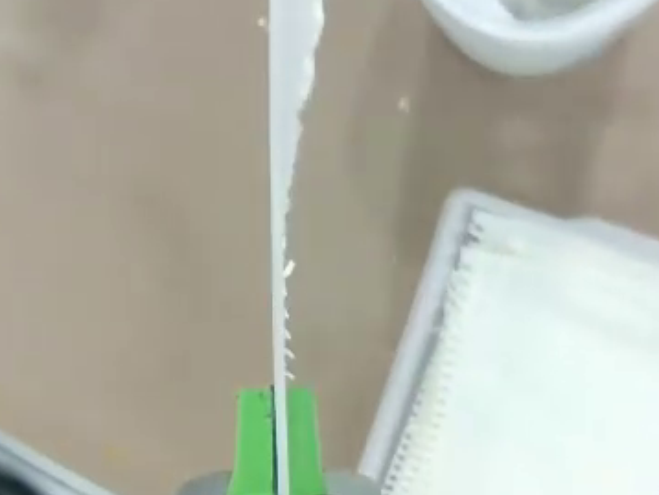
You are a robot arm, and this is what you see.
**Question:** At what distance from the camera does the flat white sheet near (588, 411) appear in centimetres? Leave out the unit.
**Answer:** 39.1

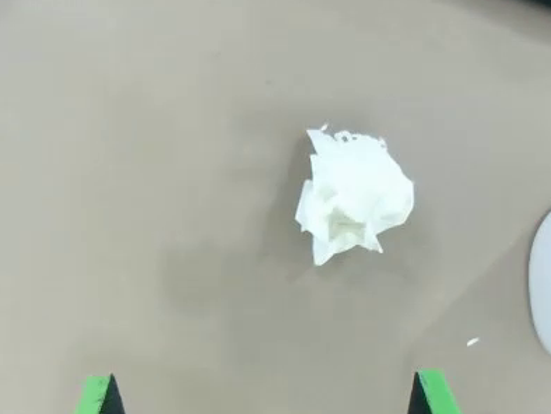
**Question:** At what distance from the camera does the paper ball near (354, 192) appear in centimetres? Leave out the unit.
**Answer:** 30.3

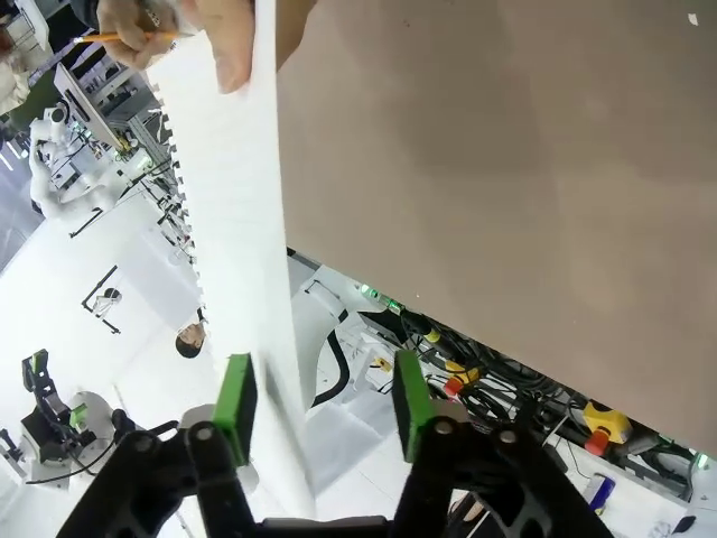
**Question:** At what distance from the camera does point (548, 286) appear in centimetres? Leave out the unit.
**Answer:** 29.8

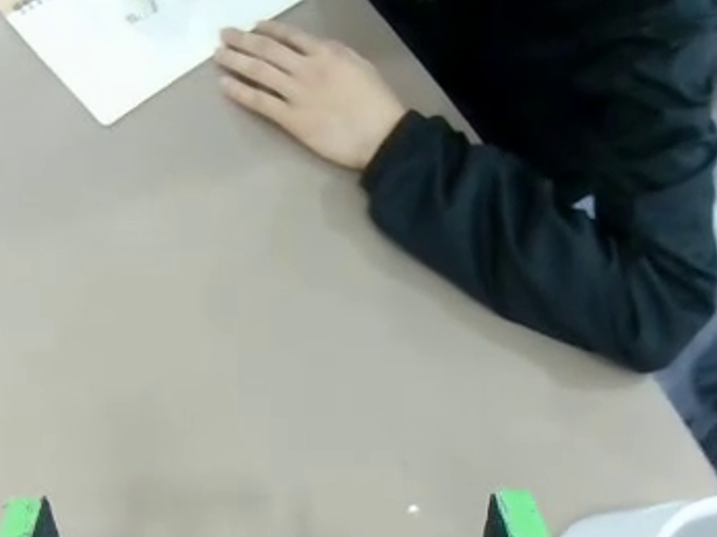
**Question:** At what distance from the camera does the notebook near (122, 1) appear in centimetres? Leave out the unit.
**Answer:** 57.5

